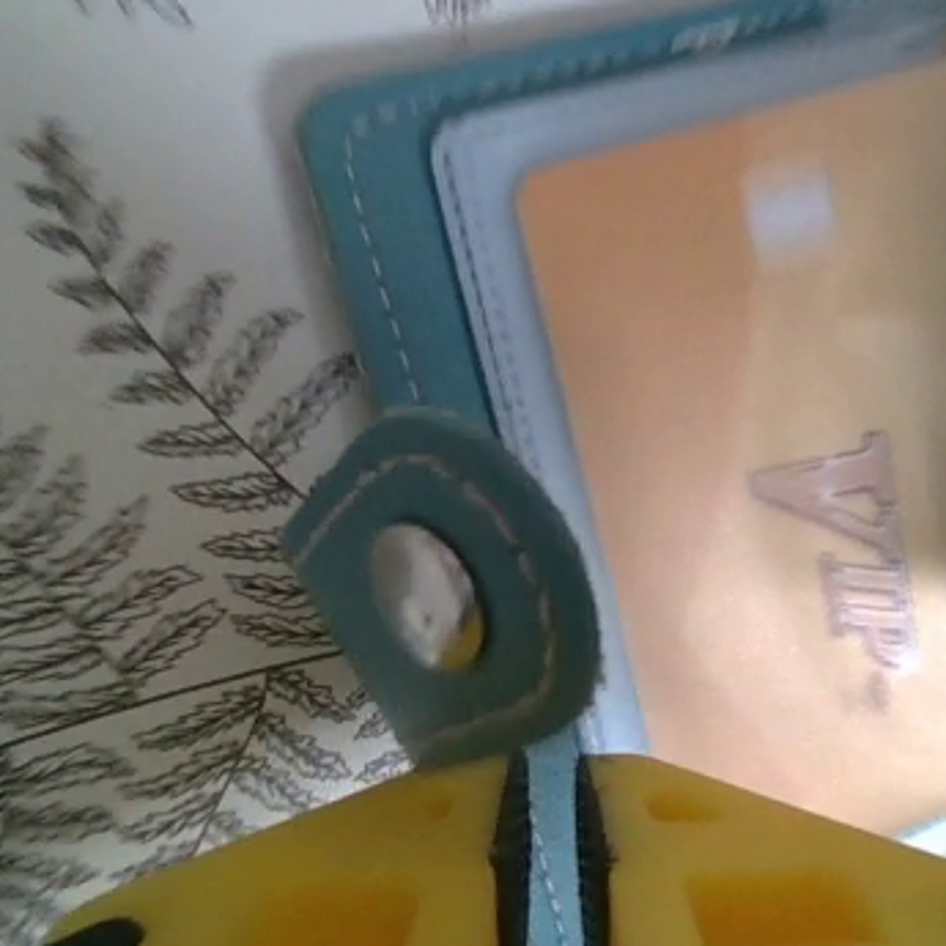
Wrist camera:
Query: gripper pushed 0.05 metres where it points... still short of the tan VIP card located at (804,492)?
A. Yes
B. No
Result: B
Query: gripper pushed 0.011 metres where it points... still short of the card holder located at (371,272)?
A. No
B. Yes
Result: B
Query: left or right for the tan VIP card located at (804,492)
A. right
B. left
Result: A
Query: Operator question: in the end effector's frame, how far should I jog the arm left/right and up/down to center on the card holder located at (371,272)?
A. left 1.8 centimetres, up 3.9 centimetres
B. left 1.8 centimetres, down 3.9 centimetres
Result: A
